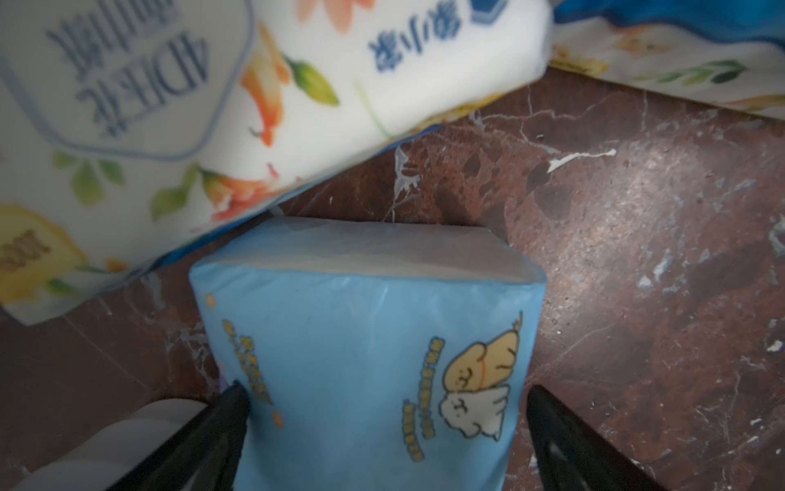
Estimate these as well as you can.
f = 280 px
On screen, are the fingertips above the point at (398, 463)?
Yes

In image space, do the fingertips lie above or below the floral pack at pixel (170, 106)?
Below

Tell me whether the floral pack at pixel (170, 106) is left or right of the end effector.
Left

